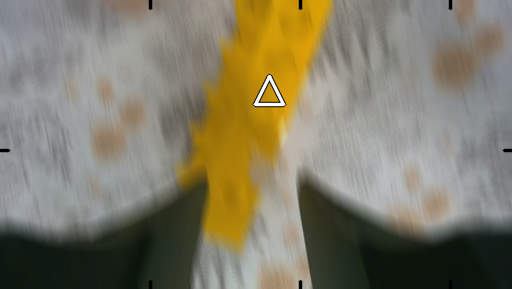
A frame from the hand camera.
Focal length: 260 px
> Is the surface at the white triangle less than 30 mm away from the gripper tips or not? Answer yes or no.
no
